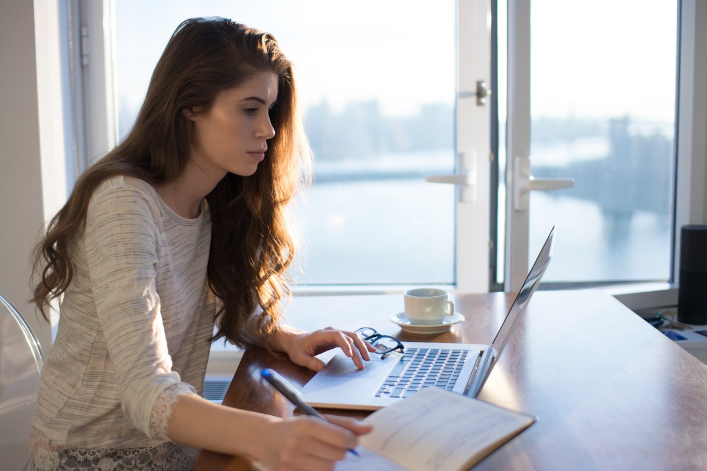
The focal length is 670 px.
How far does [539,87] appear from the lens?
2.22 meters

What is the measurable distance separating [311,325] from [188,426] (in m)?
0.92

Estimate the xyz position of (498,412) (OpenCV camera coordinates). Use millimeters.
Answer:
(170, 208, 779)

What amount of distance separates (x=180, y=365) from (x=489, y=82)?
1428mm

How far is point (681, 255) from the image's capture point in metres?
2.23

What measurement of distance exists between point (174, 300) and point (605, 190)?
5.57 feet

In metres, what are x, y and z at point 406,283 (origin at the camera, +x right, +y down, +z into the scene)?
(0.19, 0.17, 2.38)

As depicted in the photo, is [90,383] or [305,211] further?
[305,211]

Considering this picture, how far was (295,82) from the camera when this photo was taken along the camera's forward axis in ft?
4.45

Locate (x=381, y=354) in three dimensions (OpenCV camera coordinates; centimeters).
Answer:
(5, 20, 112)

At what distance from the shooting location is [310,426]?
700mm

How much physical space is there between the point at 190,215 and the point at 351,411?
56 cm

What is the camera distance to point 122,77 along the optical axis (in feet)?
7.47

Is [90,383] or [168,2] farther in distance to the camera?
[168,2]

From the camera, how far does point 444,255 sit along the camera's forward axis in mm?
2355

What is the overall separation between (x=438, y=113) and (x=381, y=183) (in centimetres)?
31

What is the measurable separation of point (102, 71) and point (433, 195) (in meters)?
1.19

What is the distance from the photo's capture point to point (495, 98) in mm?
2258

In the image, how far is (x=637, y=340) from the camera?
1.18m

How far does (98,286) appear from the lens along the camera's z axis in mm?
896
